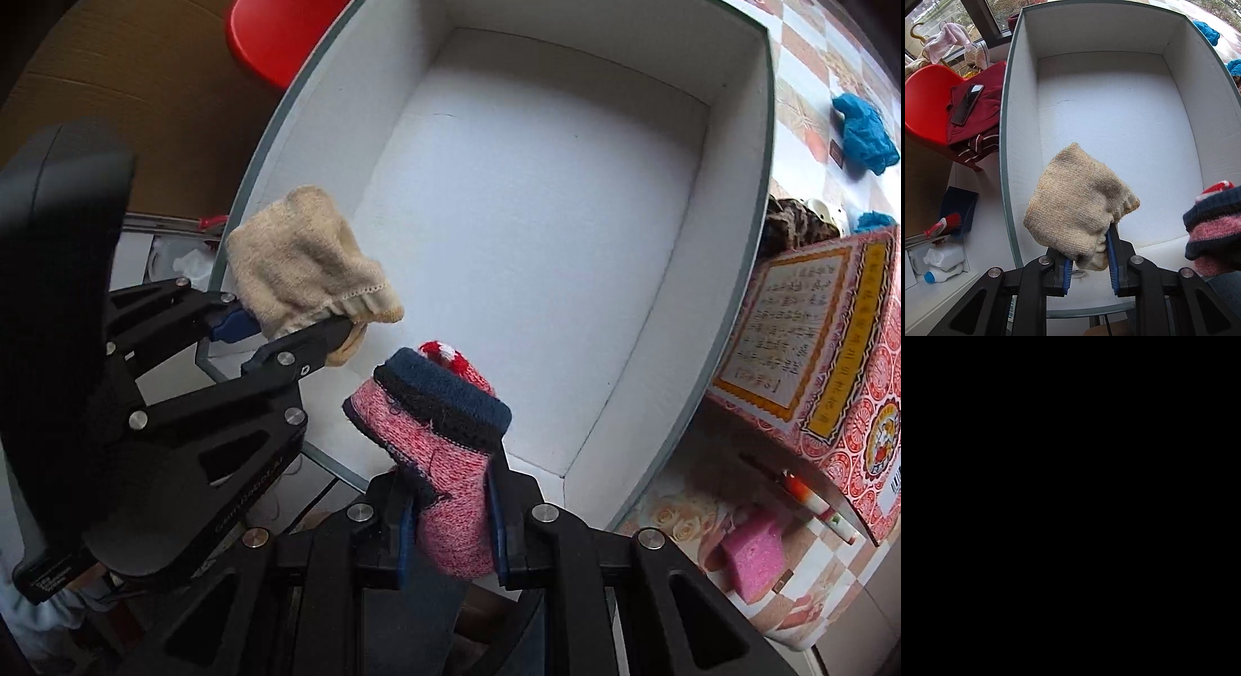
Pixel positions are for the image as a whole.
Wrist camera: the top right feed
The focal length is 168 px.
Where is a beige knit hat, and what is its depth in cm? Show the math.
Pixel: (1078, 207)
Edge pixels: (1057, 250), (1107, 166)
Apparent size = sqrt((1107 - 1057)^2 + (250 - 166)^2) = 98 px
Physical size ≈ 4.9 cm
Distance from the camera = focal length * physical size / apparent size = 168 * 4.9 / 98 = 8.4 cm
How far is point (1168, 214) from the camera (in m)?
0.180
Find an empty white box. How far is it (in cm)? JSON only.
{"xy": [1116, 131], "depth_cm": 18.3}
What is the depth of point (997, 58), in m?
0.700
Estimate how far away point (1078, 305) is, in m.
0.087
